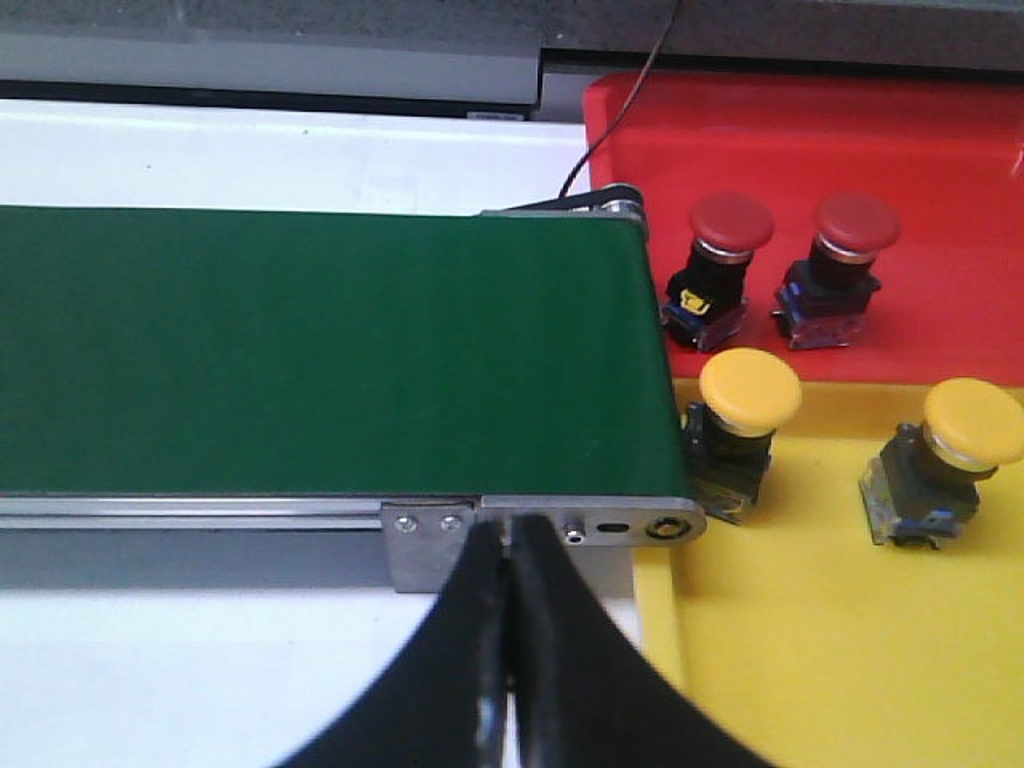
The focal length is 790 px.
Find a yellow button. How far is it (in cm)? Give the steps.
Position in the image: (748, 384)
Edges: (720, 353), (781, 423)
Size in pixels = sqrt((781 - 720)**2 + (423 - 353)**2) = 93 px
True size ~ 3.5 cm
Depth = focal length * true size / size in pixels = 790 * 3.5 / 93 = 29.7 cm
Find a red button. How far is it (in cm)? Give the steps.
Position in the image: (730, 223)
Edges: (690, 222), (772, 222)
Size in pixels = 772 - 690 = 82 px
True size ~ 3.6 cm
Depth = focal length * true size / size in pixels = 790 * 3.6 / 82 = 34.7 cm
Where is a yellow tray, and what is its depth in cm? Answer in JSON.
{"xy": [837, 648], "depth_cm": 31.0}
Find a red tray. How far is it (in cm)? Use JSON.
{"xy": [936, 148], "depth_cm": 52.9}
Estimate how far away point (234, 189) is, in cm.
48.4
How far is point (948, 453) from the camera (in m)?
0.292
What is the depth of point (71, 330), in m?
0.314
